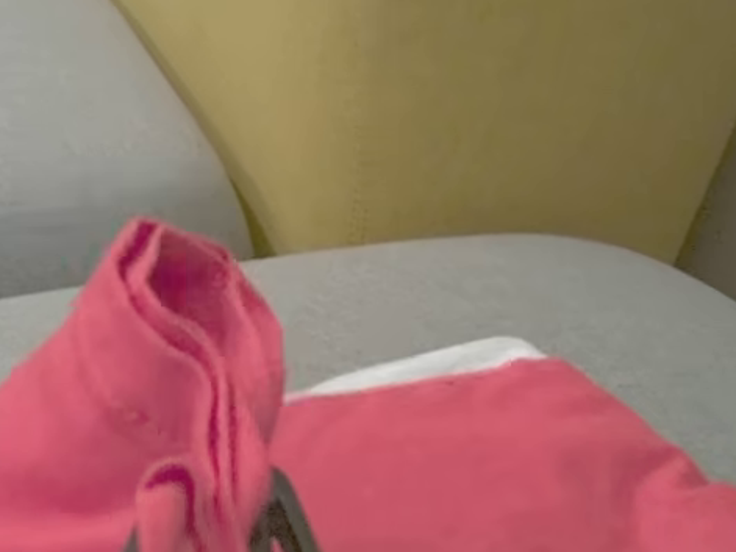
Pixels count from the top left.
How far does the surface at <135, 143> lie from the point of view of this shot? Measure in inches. approx. 21.5 in
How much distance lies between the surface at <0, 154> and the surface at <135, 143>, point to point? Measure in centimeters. approx. 9.3 cm
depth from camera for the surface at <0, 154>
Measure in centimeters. approx. 49.7 cm
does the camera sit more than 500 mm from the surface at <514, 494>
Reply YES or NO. NO
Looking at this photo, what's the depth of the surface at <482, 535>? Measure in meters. approx. 0.188 m
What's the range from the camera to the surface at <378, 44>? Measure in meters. approx. 0.477 m
